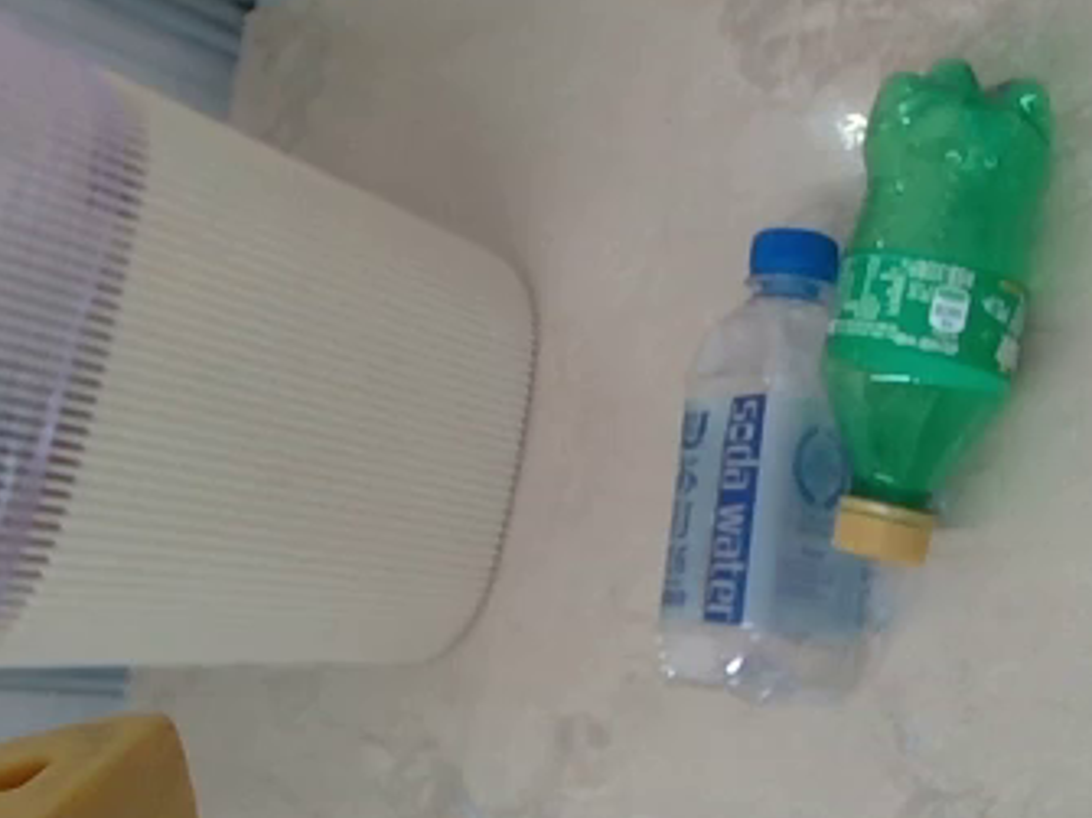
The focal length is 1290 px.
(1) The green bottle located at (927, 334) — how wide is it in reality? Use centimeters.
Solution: 5.8cm
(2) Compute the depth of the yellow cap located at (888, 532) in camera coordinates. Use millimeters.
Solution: Maybe 399mm.
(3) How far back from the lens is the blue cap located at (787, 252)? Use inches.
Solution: 17.9in from the camera.
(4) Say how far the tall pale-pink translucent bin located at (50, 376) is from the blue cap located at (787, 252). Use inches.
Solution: About 10.0in.
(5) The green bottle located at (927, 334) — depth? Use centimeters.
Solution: 39.0cm from the camera.
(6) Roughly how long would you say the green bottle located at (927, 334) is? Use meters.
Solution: It comes to about 0.162m.
